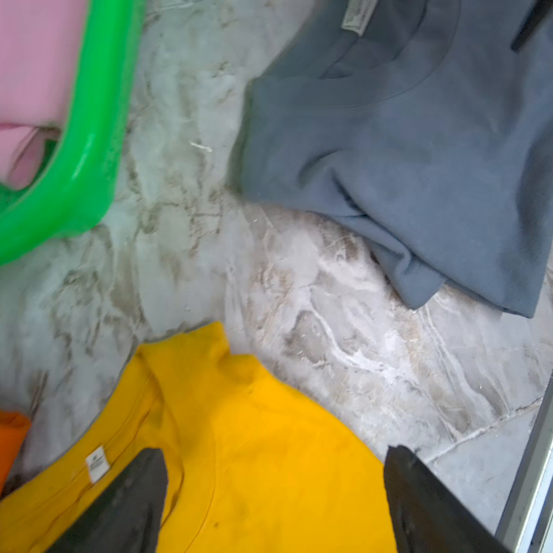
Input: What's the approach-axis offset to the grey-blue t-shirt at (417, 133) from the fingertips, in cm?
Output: 18.2 cm.
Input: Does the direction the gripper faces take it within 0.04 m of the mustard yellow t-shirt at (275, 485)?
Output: no
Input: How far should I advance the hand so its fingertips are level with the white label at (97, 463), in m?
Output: Something like 0.063 m.
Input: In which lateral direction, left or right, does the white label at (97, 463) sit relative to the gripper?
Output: Left, judging by the image.
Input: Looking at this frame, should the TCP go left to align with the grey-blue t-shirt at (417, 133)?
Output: no
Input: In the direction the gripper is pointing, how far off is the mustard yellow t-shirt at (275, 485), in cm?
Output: Close to 5.3 cm.
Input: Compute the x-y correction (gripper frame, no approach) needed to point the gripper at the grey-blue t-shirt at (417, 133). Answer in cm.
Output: Shift 10.0 cm right and 7.8 cm up.
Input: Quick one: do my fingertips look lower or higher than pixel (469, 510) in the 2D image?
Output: The fingertips are higher in the 2D image.
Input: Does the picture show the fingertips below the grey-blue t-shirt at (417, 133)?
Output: Yes.
